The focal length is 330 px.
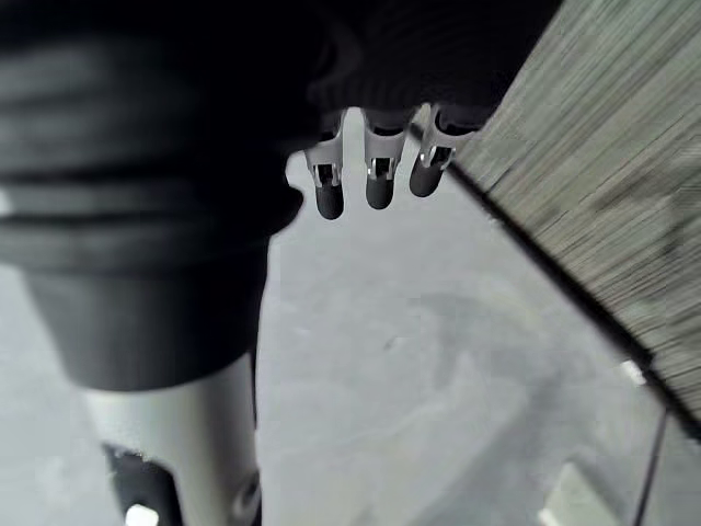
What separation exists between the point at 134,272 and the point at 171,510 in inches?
2.00

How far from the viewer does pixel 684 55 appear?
1.491ft

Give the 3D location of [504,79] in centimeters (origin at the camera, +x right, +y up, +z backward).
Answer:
(3.6, 4.4, -7.3)

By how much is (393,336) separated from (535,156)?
0.47 m

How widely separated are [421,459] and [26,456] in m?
0.41

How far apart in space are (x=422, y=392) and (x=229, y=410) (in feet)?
1.38

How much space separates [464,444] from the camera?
17.01 inches

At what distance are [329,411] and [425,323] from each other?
0.21 metres

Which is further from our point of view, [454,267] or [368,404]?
[454,267]

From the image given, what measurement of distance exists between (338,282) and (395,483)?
0.26 meters

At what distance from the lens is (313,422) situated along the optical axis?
0.38m

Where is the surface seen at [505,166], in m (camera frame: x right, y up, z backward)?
(0.344, 0.231, -0.696)

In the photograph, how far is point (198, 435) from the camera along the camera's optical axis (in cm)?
6.7

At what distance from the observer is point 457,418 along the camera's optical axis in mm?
448

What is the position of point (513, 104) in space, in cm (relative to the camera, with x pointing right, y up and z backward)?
(33.2, 33.1, -64.0)

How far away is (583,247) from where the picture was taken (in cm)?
65.4

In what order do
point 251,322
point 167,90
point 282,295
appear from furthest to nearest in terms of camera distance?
point 282,295, point 251,322, point 167,90

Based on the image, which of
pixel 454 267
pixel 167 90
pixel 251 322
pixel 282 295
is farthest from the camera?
pixel 454 267

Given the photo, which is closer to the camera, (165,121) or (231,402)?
(165,121)

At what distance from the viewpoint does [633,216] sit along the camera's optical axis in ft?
1.88

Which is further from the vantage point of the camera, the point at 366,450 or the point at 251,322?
the point at 366,450

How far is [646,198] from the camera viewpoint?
0.55 metres

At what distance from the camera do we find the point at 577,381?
560 mm
